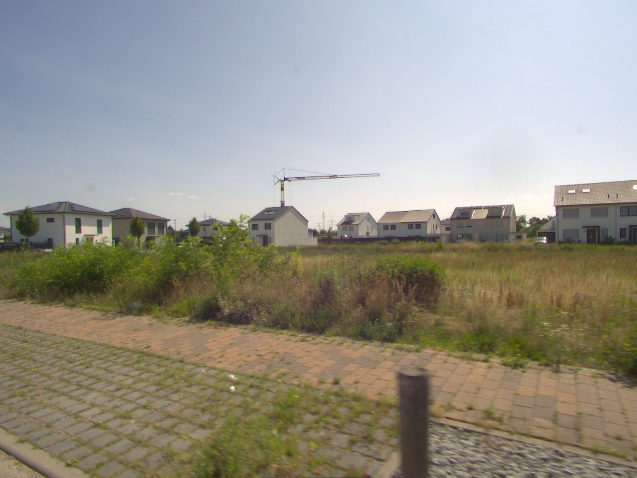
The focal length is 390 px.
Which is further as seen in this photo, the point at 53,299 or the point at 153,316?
the point at 53,299

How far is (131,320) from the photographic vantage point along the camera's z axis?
7.33m

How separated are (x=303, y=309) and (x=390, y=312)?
1.41m

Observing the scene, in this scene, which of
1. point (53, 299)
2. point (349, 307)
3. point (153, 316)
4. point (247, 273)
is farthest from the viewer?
point (53, 299)

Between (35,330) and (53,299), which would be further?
(53,299)

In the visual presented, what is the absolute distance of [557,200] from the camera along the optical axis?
57452 millimetres

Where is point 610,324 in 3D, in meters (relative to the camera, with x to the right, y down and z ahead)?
(3.82, 1.07, 4.96)

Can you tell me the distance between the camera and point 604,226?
175 ft

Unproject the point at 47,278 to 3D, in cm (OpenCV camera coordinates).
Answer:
(-757, 105, 1118)

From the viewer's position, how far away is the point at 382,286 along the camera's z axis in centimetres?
601

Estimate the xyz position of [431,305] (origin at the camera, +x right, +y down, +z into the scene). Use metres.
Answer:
(1.91, 1.07, 6.49)

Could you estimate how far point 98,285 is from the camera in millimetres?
10504

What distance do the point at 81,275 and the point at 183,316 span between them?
470 cm

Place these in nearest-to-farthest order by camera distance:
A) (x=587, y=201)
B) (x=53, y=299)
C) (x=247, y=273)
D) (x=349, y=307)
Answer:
1. (x=349, y=307)
2. (x=247, y=273)
3. (x=53, y=299)
4. (x=587, y=201)

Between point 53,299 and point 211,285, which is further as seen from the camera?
point 53,299

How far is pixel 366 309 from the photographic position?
6.54 metres

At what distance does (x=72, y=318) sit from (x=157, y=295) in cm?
155

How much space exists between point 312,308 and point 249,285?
182cm

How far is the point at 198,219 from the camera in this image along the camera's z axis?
7856 cm

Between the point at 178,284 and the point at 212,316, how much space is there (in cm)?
165

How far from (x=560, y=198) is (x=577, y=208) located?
2.94m

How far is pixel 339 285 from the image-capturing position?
21.7 ft

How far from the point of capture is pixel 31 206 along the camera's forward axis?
46698 mm
